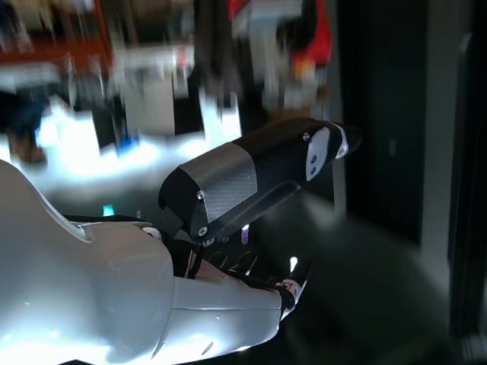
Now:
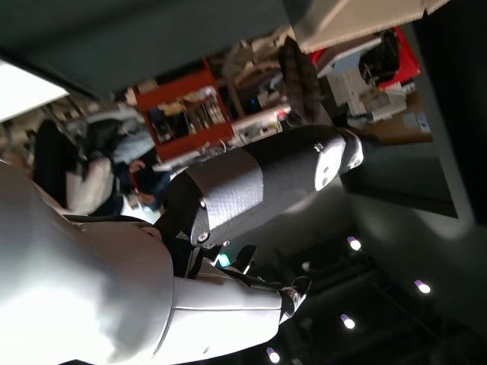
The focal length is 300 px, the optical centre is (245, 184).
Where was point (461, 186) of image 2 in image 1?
[343, 182]
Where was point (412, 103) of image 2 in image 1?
[322, 94]
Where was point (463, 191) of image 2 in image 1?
[343, 186]
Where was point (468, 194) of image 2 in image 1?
[347, 189]
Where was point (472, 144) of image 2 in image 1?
[360, 145]
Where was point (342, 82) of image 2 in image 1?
[262, 56]
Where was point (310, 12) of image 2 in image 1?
out of view
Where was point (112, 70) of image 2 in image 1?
out of view
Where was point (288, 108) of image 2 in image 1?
[190, 56]
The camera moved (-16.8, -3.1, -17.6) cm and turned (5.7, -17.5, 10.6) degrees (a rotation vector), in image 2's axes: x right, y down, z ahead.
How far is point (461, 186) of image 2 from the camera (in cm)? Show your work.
In image 1: (343, 182)
Lens distortion: small
Corrected for the turn = (343, 182) rotated by (-5.7, 17.5, -10.6) degrees = (460, 184)
Shift in y = 184 − 186 = -2 px, too small to triangulate
Estimated depth ≈ 309.6 cm
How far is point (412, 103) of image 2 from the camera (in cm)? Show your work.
In image 1: (322, 94)
Lens distortion: small
Corrected for the turn = (322, 94) rotated by (-5.7, 17.5, -10.6) degrees = (409, 94)
Shift in y = 94 − 103 = -9 px, too small to triangulate
Estimated depth ≈ 388.2 cm
